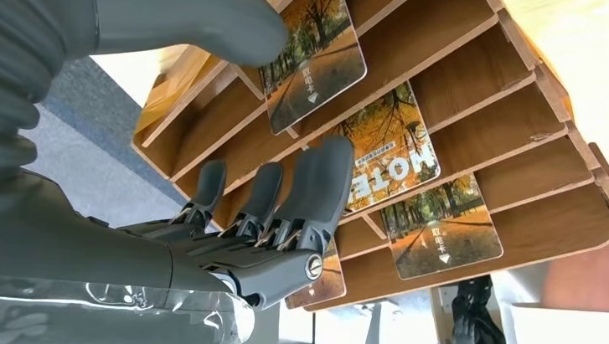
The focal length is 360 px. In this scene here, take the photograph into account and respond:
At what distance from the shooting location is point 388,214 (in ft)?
0.587

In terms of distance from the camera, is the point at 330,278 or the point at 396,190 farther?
the point at 330,278

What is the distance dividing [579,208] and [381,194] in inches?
3.13

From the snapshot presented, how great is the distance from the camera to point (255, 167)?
7.13 inches

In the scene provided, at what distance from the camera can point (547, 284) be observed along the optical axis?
36.9 centimetres

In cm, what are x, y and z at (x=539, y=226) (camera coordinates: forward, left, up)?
(15.4, -9.8, -2.3)

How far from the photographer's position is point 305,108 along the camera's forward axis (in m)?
0.134

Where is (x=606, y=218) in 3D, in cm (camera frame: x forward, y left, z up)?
(14.1, -11.5, -1.8)

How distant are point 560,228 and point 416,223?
0.182ft

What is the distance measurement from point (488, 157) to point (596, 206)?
0.049 m

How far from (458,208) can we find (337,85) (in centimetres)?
7.7

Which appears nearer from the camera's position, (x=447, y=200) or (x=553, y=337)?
(x=447, y=200)

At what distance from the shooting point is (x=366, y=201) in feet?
0.489

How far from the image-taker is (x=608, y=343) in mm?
343

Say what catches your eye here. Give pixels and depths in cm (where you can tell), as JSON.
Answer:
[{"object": "rack", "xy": [521, 94]}, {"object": "card", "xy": [392, 153], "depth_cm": 14.5}]

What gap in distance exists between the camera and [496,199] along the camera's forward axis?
0.150 m

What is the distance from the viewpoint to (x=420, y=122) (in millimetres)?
138

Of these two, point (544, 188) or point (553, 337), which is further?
point (553, 337)
